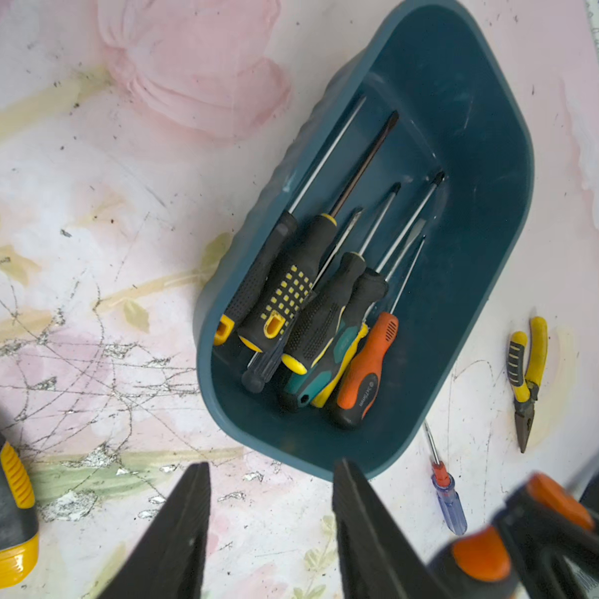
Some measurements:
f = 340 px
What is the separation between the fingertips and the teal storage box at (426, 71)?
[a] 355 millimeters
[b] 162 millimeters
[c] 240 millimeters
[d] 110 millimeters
[c]
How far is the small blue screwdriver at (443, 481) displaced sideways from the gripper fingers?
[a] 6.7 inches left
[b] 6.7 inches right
[b]
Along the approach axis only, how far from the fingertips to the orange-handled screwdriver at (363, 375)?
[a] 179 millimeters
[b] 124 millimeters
[b]
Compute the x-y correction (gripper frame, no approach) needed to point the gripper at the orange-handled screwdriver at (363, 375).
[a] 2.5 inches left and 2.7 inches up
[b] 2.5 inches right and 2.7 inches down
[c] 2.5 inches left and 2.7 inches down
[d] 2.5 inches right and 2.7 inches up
[b]
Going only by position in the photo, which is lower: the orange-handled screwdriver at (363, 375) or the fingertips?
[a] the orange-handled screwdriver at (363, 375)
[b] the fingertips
[b]
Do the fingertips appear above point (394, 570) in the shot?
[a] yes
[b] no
[a]
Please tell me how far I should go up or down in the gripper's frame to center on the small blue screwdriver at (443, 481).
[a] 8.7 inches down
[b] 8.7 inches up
[a]
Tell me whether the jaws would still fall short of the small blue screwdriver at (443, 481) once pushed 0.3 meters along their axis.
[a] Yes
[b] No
[b]
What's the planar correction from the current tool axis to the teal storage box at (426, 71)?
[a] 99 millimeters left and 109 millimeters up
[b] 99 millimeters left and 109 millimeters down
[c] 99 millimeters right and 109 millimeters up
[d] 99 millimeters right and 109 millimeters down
[c]
